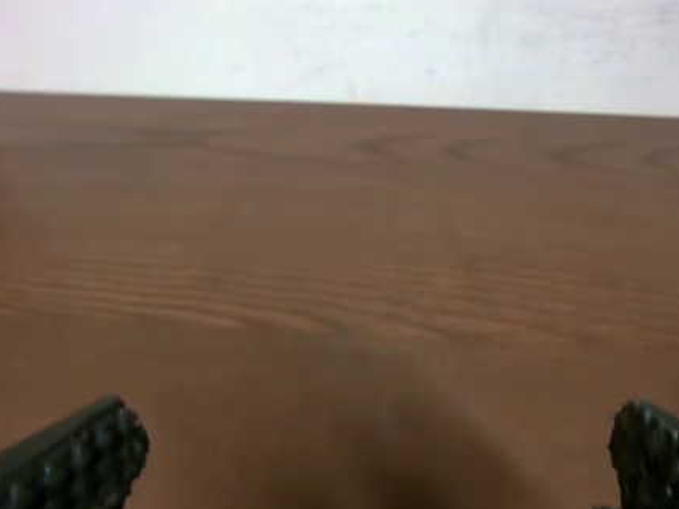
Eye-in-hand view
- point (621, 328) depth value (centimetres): 33.6
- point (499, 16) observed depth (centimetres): 52.3
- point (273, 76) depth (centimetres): 59.7
